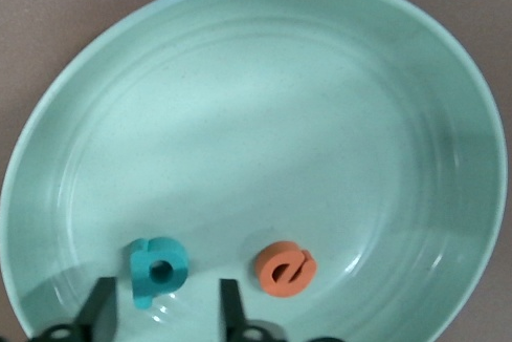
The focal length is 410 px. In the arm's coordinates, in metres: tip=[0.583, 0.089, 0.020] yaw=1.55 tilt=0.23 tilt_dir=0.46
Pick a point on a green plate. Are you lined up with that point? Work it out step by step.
Green plate: pixel (262, 108)
Where the gripper would land: (168, 288)
Offset right in the image ≈ 0.040 m
Offset up in the image ≈ 0.075 m
Image right, in the arm's axes = (cos(yaw), sin(yaw)) = (cos(1.55), sin(1.55)) = (0.021, 1.000)
Image up, in the arm's axes = (-sin(yaw), cos(yaw)) = (-1.000, 0.021)
Move = offset right * image right + offset up * image up = 0.040 * (0.021, 1.000) + 0.075 * (-1.000, 0.021) = (-0.074, 0.042) m
Goal = tip + move = (0.583, 0.089) + (-0.074, 0.042) = (0.509, 0.131) m
Distance to move = sqrt((-0.074)^2 + 0.042^2) = 0.085 m
Lined up (within 0.02 m)? 0.085 >= 0.02, so no
